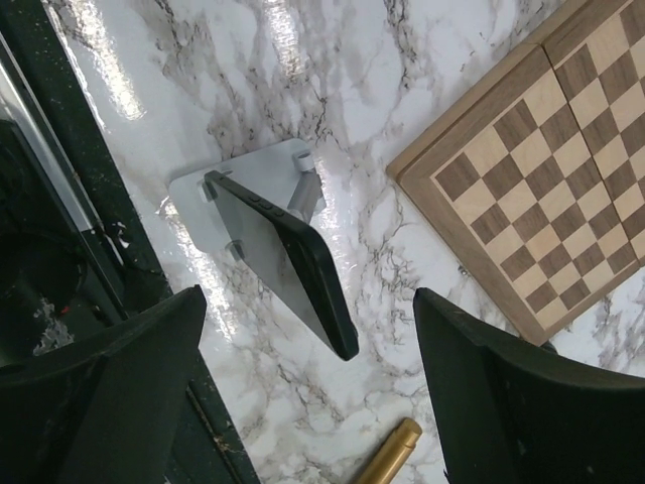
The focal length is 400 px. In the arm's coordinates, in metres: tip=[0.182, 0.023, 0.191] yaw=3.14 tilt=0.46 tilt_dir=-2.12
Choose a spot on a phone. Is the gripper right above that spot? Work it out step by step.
Phone: pixel (287, 264)
Where the gripper would land: (298, 271)
Error right in the picture ≈ -0.002 m
Error up in the picture ≈ -0.005 m
Picture right, in the arm's axes = (cos(yaw), sin(yaw)) = (cos(3.14), sin(3.14)) = (-1.000, 0.002)
Picture up, in the arm's axes = (-sin(yaw), cos(yaw)) = (-0.002, -1.000)
Move = error right × picture right + error up × picture up = -0.002 × (-1.000, 0.002) + (-0.005) × (-0.002, -1.000) = (0.002, 0.005) m
New position = tip + move = (0.182, 0.023) + (0.002, 0.005) = (0.184, 0.028) m
Length of the move = √(0.002² + 0.005²) = 0.005 m
Lined up (within 0.02 m)? 0.005 < 0.02, so yes
